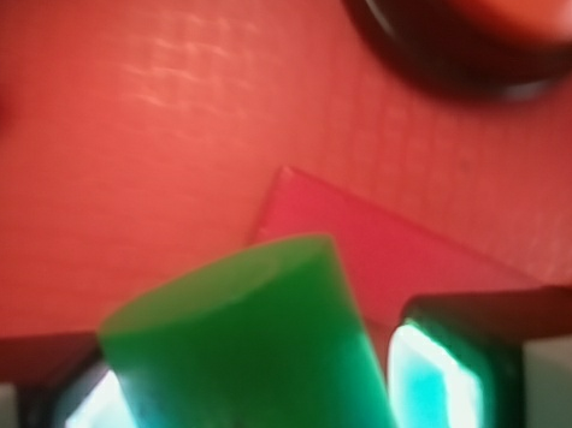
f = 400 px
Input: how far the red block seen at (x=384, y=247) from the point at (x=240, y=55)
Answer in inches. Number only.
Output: 3
